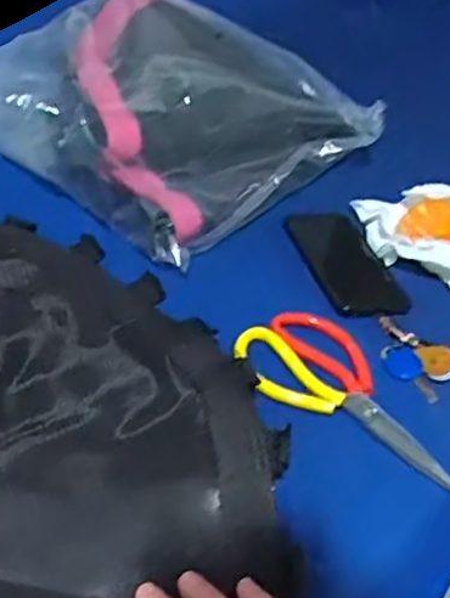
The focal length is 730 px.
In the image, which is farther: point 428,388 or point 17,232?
point 17,232

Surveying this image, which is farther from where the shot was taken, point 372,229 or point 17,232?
point 372,229

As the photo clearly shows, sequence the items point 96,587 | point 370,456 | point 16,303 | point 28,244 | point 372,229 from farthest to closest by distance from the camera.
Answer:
point 372,229
point 28,244
point 16,303
point 370,456
point 96,587

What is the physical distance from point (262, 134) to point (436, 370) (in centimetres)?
34.1

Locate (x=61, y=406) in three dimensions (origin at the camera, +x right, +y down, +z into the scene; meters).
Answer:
(-0.124, 0.082, 0.540)

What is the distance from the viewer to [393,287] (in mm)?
764

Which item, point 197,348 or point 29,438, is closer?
point 29,438

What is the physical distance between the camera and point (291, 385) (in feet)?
2.019

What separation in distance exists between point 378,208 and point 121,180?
294 millimetres

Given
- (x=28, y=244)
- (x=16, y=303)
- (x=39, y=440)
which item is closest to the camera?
(x=39, y=440)

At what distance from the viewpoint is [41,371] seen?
1.869ft

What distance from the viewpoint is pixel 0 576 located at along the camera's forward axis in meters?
0.431

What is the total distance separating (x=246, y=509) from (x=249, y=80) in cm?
56.0

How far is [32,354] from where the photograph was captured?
58.4 cm

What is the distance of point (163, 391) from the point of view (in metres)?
0.540

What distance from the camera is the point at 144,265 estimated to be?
696 millimetres

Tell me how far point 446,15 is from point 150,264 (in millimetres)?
953

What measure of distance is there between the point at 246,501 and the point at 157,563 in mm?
71

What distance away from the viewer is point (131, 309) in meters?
0.647

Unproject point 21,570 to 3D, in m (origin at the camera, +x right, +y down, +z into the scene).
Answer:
(-0.127, 0.170, 0.437)

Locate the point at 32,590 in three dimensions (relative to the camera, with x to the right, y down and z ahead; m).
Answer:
(-0.118, 0.179, 0.429)

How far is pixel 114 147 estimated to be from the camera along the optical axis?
2.367ft
